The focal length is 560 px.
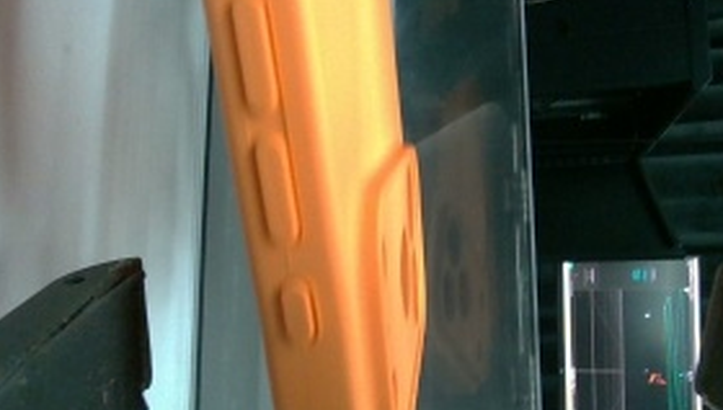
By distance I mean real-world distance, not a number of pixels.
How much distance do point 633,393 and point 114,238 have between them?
1492 mm

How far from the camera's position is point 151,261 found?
6.05 inches

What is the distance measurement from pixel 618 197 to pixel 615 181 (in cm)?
5.8

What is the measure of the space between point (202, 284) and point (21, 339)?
0.390 feet

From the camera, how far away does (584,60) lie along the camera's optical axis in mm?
1233

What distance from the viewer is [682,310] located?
4.379 feet

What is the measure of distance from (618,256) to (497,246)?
1.181 meters

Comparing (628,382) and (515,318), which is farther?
(628,382)

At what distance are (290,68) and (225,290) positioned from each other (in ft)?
0.447

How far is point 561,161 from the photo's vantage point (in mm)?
1623

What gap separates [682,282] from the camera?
1336mm

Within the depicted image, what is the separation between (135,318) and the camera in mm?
78

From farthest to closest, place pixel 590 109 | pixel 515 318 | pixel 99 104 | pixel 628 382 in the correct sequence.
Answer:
pixel 590 109, pixel 628 382, pixel 515 318, pixel 99 104

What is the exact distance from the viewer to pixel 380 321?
6.0 cm

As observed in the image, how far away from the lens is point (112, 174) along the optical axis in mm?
142

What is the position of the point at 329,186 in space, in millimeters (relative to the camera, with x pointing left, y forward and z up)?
(3, 52, 2)

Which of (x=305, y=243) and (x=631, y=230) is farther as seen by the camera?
(x=631, y=230)

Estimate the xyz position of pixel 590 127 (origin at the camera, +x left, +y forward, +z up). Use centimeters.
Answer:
(-65.0, 160.1, 21.9)

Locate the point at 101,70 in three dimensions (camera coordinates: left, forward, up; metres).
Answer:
(0.064, 0.140, 0.033)

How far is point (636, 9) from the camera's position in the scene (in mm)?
1206

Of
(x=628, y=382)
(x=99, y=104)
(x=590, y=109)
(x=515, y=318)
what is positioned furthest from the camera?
(x=590, y=109)

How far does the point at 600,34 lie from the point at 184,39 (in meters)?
1.235
